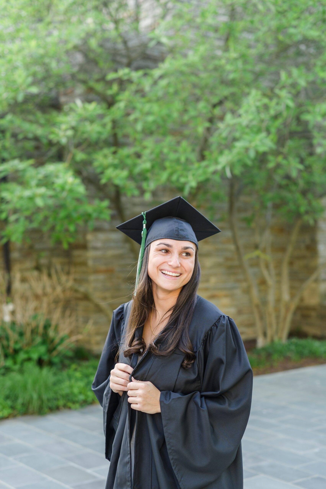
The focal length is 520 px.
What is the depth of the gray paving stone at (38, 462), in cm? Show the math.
Edge pixels: (14, 457), (68, 465)
True size ≈ 42.5 cm
Apparent size = √((68 - 14)² + (465 - 457)²) = 55 px
Depth = focal length × true size / apparent size = 520 × 42.5 / 55 = 401.8 cm
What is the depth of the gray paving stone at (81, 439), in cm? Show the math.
Edge pixels: (61, 433), (103, 444)
True size ≈ 37.4 cm
Apparent size = √((103 - 61)² + (444 - 433)²) = 43 px
Depth = focal length × true size / apparent size = 520 × 37.4 / 43 = 452.3 cm
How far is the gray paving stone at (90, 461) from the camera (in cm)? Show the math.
Edge pixels: (67, 454), (108, 468)
True size ≈ 33.9 cm
Apparent size = √((108 - 67)² + (468 - 454)²) = 43 px
Depth = focal length × true size / apparent size = 520 × 33.9 / 43 = 410.0 cm
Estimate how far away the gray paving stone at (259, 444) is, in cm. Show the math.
Edge pixels: (241, 444), (269, 444)
True size ≈ 23.1 cm
Apparent size = 269 - 241 = 28 px
Depth = focal length × true size / apparent size = 520 × 23.1 / 28 = 429.0 cm
